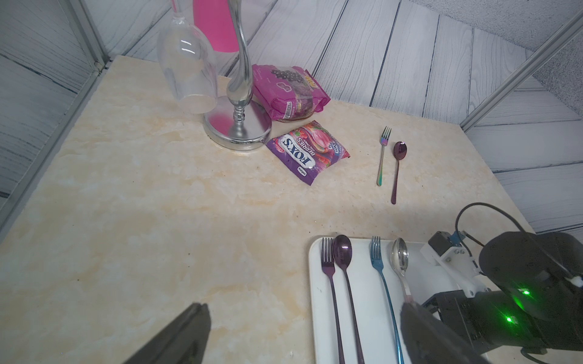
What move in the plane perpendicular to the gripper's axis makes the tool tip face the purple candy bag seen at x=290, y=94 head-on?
Left: 0.4 in / up: 2.4 in
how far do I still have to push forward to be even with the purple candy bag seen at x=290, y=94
About 16.5 in
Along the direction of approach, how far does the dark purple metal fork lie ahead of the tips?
About 7.1 in
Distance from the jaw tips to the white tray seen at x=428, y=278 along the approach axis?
About 8.3 in
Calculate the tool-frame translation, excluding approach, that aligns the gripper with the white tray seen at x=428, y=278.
Right: 9.9 in / down: 9.1 in
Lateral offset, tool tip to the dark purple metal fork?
Right: 2.2 in
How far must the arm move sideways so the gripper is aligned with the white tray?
Right: 9.9 in
